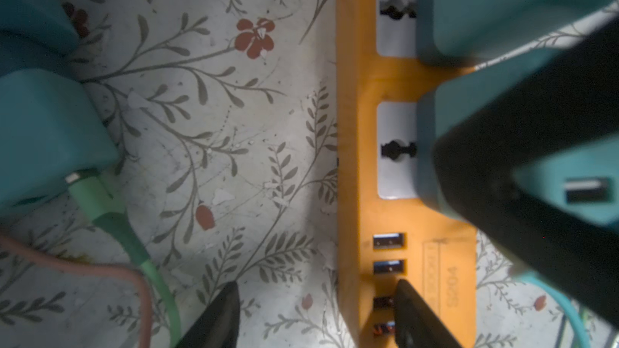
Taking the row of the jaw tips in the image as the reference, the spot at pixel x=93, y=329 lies below it.
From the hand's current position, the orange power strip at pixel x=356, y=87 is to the right.
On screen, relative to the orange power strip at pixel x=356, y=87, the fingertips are lower.
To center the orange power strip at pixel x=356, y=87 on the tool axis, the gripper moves 15 mm to the right and 65 mm up.
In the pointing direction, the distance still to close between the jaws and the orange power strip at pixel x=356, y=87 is 1 inch.
